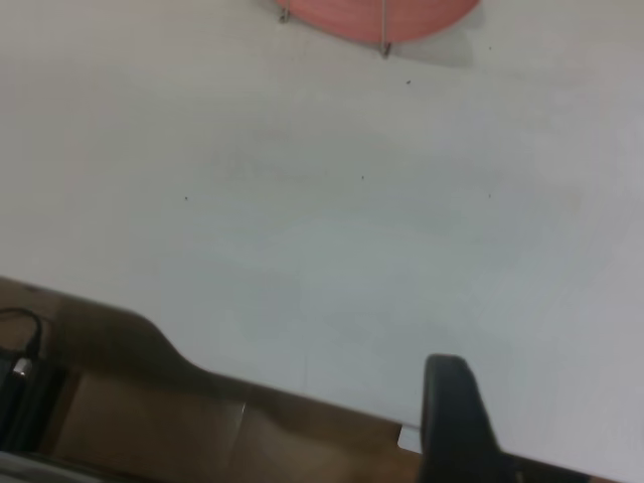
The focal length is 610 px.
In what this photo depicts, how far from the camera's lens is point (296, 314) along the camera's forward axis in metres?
0.409

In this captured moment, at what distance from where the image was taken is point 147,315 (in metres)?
0.408

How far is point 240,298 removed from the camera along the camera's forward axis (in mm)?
412

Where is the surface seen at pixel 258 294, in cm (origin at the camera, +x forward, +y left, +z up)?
(41.3, 4.0, -3.2)

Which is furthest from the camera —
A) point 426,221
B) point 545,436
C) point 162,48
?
point 162,48

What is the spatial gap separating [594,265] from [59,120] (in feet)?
1.286

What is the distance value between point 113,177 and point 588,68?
362mm

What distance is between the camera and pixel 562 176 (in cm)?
44.2

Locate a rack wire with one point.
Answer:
[383,48]

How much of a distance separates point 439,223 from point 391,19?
0.531 feet

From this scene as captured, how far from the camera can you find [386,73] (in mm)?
465

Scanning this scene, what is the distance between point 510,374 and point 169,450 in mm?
992

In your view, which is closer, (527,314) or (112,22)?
(527,314)

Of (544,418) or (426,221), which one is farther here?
(426,221)

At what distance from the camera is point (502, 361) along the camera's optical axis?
0.402 metres

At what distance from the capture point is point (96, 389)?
1.266m

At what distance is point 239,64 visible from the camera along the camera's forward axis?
465mm

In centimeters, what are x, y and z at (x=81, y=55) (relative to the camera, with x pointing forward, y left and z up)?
(46.5, 17.8, 14.4)
